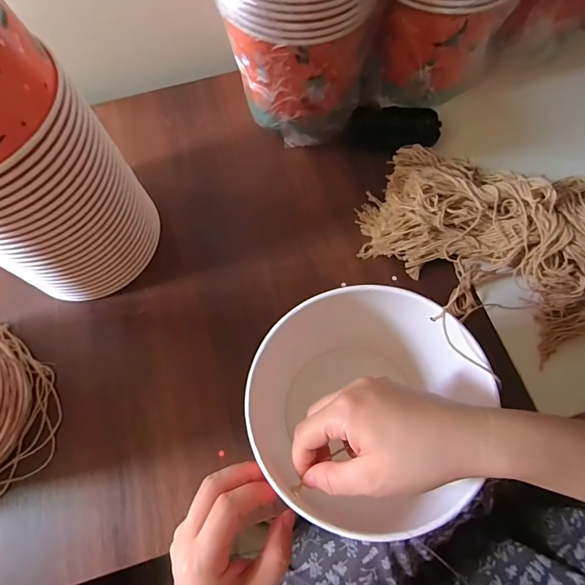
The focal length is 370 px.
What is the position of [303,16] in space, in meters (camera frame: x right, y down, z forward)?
(0.010, -0.257, 0.354)

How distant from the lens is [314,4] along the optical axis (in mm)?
346

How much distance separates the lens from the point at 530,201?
374 mm

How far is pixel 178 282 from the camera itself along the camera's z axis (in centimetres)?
43.7

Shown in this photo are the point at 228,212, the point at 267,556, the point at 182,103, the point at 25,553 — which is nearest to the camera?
the point at 267,556

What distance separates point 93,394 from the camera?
39.5 cm

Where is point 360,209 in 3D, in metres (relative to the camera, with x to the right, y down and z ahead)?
(0.083, -0.101, 0.460)

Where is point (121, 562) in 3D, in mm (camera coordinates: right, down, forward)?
(-153, 242, 335)

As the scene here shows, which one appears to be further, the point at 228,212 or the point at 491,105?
the point at 491,105

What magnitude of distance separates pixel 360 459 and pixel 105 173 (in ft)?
1.184

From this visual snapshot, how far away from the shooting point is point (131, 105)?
55.6cm

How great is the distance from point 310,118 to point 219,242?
0.634 feet

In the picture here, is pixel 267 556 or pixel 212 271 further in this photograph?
pixel 212 271

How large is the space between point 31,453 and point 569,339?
56.0cm

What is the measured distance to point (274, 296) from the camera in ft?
1.386

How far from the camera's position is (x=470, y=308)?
0.402m

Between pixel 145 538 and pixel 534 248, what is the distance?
467mm

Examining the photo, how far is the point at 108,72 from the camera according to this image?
567 millimetres

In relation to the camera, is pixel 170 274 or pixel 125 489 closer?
pixel 125 489

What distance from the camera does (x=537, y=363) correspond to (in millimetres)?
381

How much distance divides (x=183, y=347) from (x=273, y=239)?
0.533ft

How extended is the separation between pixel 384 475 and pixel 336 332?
184 mm

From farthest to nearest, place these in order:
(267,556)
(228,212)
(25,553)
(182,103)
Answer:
(182,103) → (228,212) → (25,553) → (267,556)
